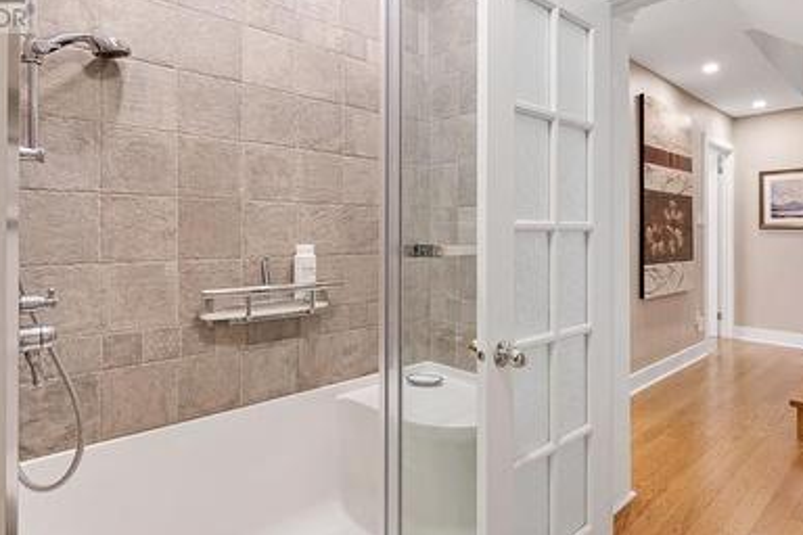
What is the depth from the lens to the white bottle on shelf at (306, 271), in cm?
217.6
